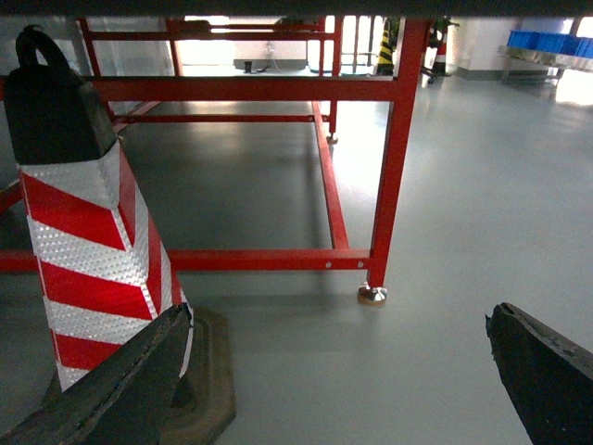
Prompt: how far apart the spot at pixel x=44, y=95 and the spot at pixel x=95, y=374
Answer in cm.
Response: Looks like 51.4cm.

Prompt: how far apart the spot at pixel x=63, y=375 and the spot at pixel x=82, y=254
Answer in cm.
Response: Looks like 22.3cm.

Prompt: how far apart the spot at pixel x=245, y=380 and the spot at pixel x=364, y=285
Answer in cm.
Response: Looks like 40.9cm.

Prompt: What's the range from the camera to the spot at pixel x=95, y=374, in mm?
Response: Its depth is about 73mm.

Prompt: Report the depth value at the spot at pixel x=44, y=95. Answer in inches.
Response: Close to 18.1in.

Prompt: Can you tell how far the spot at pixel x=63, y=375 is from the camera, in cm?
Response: About 60.2cm from the camera.

